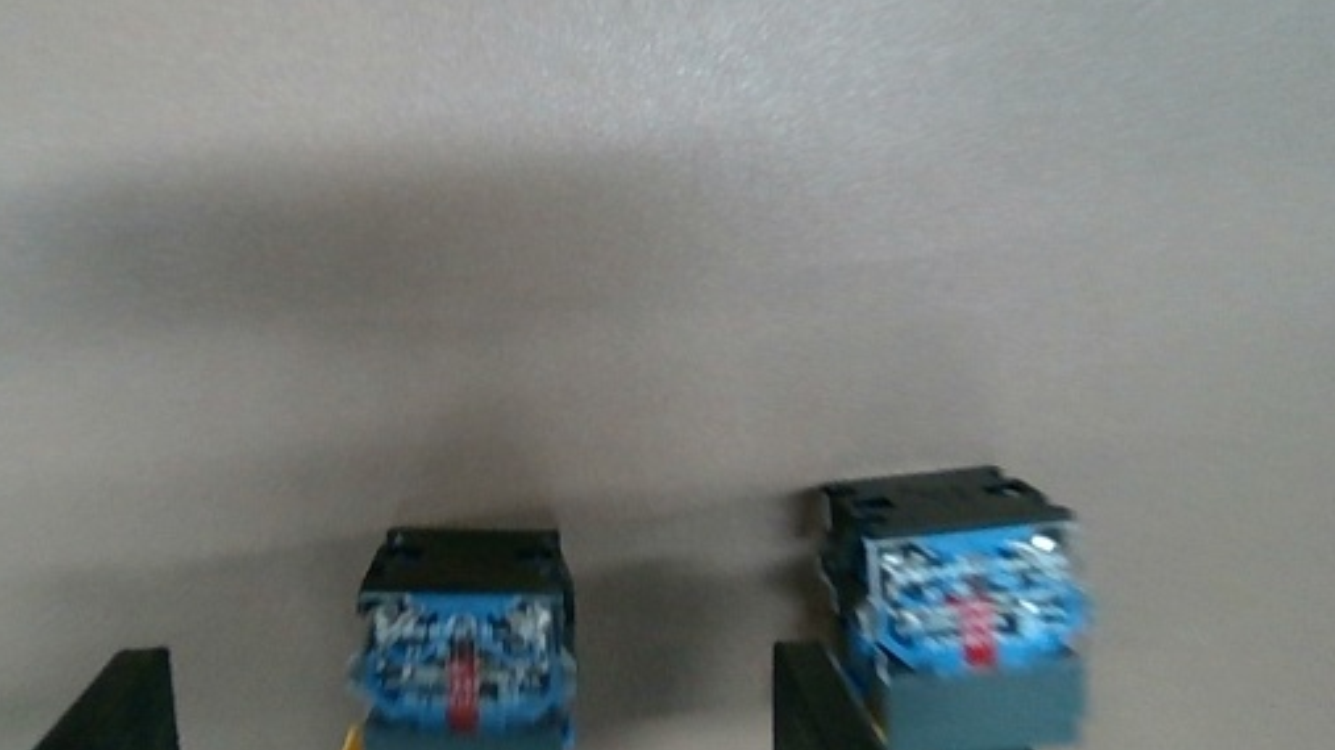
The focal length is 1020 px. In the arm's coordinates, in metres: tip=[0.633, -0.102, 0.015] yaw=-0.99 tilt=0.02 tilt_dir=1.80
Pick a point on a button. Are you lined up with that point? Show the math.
Button: at (456, 696)
Going straight down, the gripper lands at: (473, 661)
Gap right in the picture ≈ -0.003 m
Gap up in the picture ≈ -0.004 m
Picture right, in the arm's axes = (cos(yaw), sin(yaw)) = (cos(-0.99), sin(-0.99)) = (0.549, -0.836)
Picture up, in the arm's axes = (-sin(yaw), cos(yaw)) = (0.836, 0.549)
Move = gap right · picture right + gap up · picture up = -0.003 · (0.549, -0.836) + (-0.004) · (0.836, 0.549) = (-0.005, 0.000) m
Target = tip + move = (0.633, -0.102) + (-0.005, 0.000) = (0.628, -0.102) m
Distance to move = √((-0.005)² + 0.000²) = 0.005 m
Lined up (within 0.02 m)? 0.005 < 0.02, so yes
